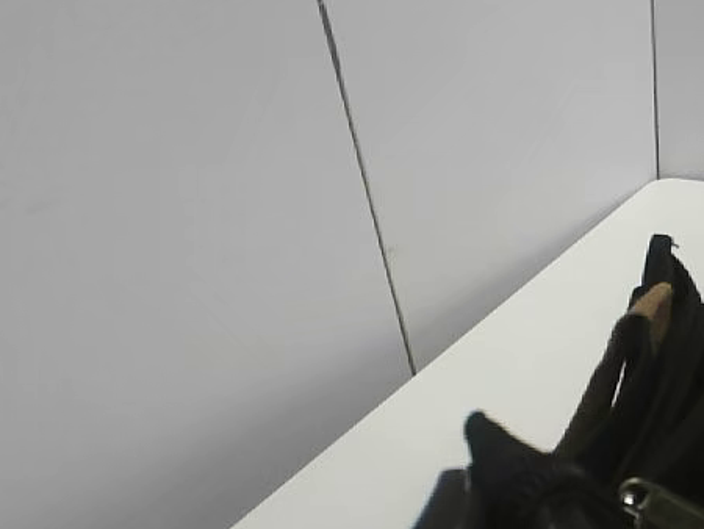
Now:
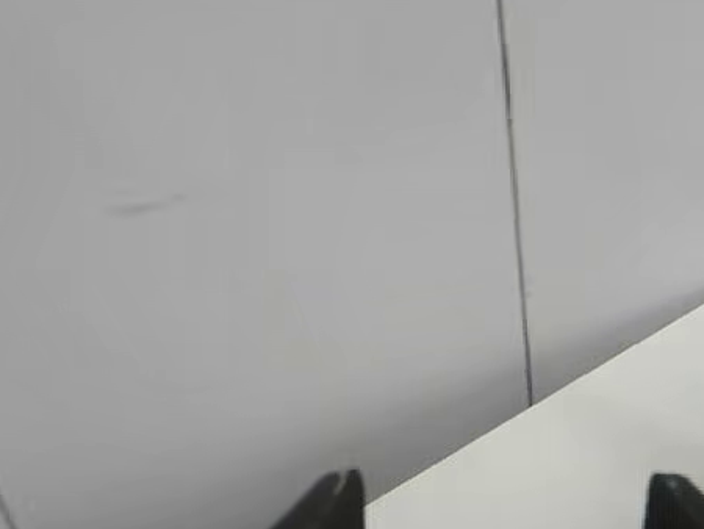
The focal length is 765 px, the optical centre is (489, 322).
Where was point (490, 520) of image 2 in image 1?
[385, 497]
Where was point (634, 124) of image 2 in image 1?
[467, 75]
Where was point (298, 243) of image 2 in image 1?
[122, 247]
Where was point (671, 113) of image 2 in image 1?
[503, 60]
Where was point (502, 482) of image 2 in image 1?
[393, 458]
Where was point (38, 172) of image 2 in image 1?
out of view
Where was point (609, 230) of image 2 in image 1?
[462, 187]
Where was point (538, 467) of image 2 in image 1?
[428, 435]
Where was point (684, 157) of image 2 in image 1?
[524, 103]
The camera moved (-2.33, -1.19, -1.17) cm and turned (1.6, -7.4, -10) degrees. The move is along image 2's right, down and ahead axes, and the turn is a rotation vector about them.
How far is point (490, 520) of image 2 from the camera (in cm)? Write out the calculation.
Match in image 1: (385, 497)
Lens distortion: small
With the camera's turn undone = (385, 497) rotated by (-1.6, 7.4, 10) degrees = (453, 505)
Disparity in x = 453 - 490 = -37 px
Pixels from centre = 453 - 489 = -36 px
Depth = (focal length * move right - pixels from centre * move ahead) / disparity = (765 * (-2.33) - (-36) * (-1.17)) / (-37) = (-1782.45 - 42.12) / (-37) = -1824.57 / (-37) = 49.3 cm
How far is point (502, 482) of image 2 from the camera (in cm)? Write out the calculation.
Match in image 1: (393, 458)
Lens distortion: small
With the camera's turn undone = (393, 458) rotated by (-1.6, 7.4, 10) degrees = (468, 469)
Disparity in x = 468 - 502 = -34 px
Pixels from centre = 468 - 489 = -21 px
Depth = (focal length * move right - pixels from centre * move ahead) / disparity = (765 * (-2.33) - (-21) * (-1.17)) / (-34) = (-1782.45 - 24.57) / (-34) = -1807.02 / (-34) = 53.1 cm
